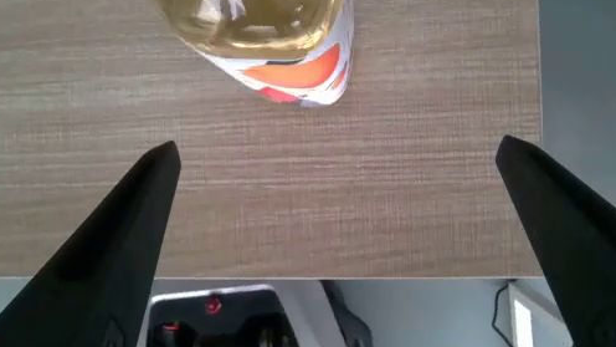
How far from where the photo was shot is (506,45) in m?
0.256

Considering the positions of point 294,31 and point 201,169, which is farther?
point 201,169

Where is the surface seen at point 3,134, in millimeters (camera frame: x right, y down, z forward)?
(-221, -28, 290)

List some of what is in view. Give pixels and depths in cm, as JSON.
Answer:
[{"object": "bottle", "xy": [280, 24], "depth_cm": 12.7}]

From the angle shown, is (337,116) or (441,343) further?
(441,343)

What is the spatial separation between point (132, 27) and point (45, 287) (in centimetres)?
25.1

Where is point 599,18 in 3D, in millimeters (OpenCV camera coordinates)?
(689, -368, 965)

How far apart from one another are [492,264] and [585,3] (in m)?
1.012

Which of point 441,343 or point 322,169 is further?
point 441,343

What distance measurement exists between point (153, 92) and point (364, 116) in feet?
0.474

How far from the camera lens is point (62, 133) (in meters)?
0.285

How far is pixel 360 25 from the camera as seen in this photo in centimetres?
26.4

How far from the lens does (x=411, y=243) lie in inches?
10.23

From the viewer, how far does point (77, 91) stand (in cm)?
28.3

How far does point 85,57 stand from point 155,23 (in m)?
0.057

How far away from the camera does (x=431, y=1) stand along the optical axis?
260 mm

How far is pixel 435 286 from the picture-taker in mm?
997

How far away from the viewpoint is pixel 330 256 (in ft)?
0.868
